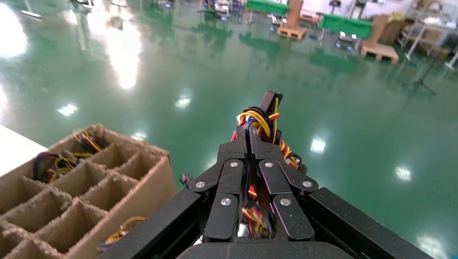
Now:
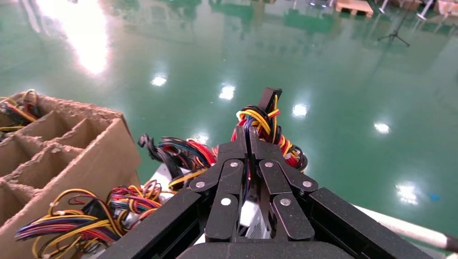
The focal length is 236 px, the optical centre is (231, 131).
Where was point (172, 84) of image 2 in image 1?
[198, 111]
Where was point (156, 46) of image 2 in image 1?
[187, 74]
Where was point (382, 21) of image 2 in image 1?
[408, 67]
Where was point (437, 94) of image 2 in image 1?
out of view
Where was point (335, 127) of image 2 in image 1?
[353, 168]
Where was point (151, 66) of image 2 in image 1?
[181, 92]
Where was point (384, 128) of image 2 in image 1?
[404, 175]
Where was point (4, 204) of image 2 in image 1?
[77, 220]
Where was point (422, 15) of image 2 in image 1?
[450, 64]
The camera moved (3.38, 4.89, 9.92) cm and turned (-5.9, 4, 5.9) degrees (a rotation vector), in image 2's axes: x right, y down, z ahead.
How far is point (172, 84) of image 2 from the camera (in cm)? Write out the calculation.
Same point in image 1: (198, 111)
Lens distortion: small
Without the rotation = (198, 111) rotated by (5.9, -4, -5.9) degrees = (177, 90)
Disparity in y = 90 - 84 = 6 px, too small to triangulate
Estimated depth ~ 244.9 cm
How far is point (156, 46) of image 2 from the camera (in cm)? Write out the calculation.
Same point in image 1: (187, 74)
Lens distortion: small
Without the rotation = (187, 74) rotated by (5.9, -4, -5.9) degrees = (161, 52)
Disparity in y = 52 - 46 = 6 px, too small to triangulate
Estimated depth ~ 305.7 cm
